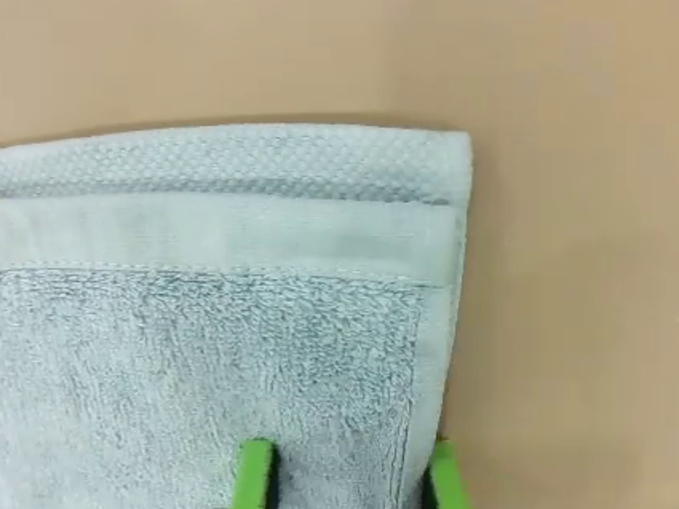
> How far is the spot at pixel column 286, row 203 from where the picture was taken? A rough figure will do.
13 cm
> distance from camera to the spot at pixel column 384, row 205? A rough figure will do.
12 cm
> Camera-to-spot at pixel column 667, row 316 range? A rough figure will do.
13 cm
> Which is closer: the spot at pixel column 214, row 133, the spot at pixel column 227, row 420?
the spot at pixel column 214, row 133
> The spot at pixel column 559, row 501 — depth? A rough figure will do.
14 cm
